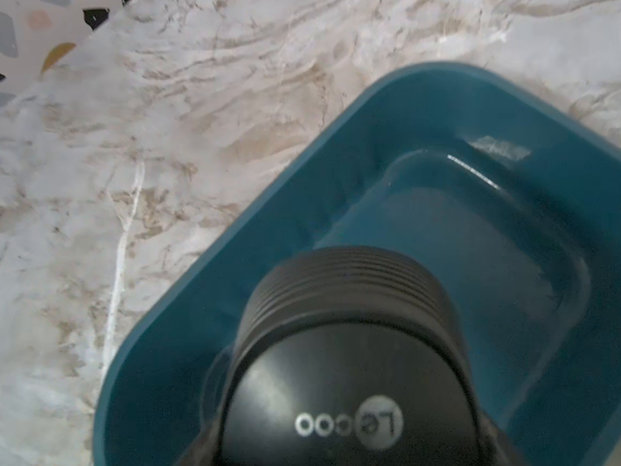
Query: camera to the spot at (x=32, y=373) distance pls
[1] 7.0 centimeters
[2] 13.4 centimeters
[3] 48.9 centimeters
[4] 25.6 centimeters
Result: [4] 25.6 centimeters
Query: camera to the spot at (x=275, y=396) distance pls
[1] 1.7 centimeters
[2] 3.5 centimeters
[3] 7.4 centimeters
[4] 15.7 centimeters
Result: [3] 7.4 centimeters
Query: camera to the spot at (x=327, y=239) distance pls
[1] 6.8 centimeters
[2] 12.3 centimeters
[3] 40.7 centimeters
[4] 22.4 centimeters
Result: [4] 22.4 centimeters
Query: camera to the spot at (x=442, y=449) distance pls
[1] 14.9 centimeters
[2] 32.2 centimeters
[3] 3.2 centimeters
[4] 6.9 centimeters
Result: [4] 6.9 centimeters
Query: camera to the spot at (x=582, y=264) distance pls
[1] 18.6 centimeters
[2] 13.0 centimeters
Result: [1] 18.6 centimeters
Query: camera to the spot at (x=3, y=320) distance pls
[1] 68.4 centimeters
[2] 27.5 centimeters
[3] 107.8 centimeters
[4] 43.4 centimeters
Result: [2] 27.5 centimeters
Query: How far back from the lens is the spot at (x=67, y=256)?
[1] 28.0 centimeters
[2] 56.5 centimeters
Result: [1] 28.0 centimeters
